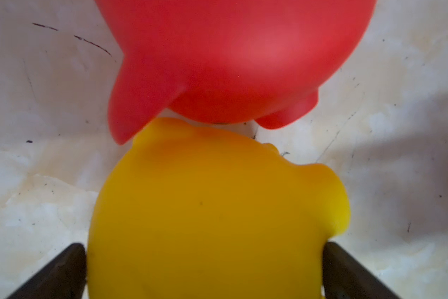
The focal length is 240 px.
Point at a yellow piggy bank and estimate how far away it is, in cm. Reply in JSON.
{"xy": [241, 253], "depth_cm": 7.0}
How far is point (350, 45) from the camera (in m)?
0.079
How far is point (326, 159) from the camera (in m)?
0.172
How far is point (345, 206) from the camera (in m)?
0.091
